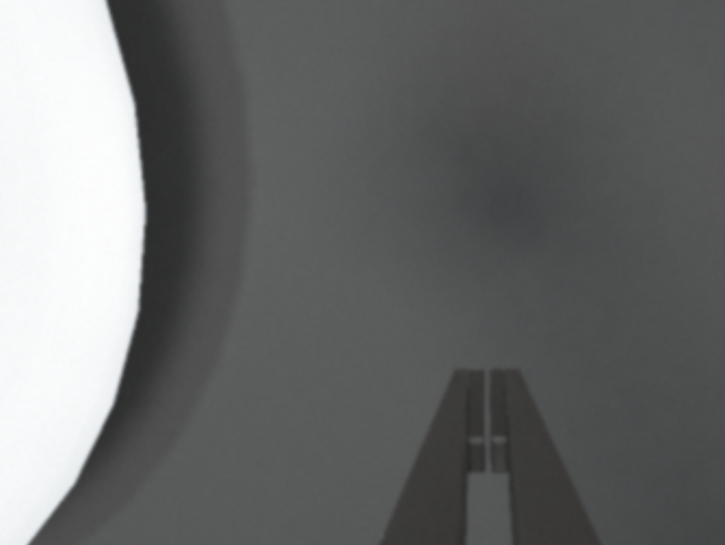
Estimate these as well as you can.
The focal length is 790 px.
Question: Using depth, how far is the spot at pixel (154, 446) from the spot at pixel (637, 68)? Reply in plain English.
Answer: Approximately 14 centimeters.

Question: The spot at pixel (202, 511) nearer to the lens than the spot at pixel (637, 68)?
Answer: no

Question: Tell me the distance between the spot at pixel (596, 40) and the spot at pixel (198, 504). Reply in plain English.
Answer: It comes to 14 centimeters.

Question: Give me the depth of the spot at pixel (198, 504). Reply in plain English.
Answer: Somewhere near 20 centimeters.

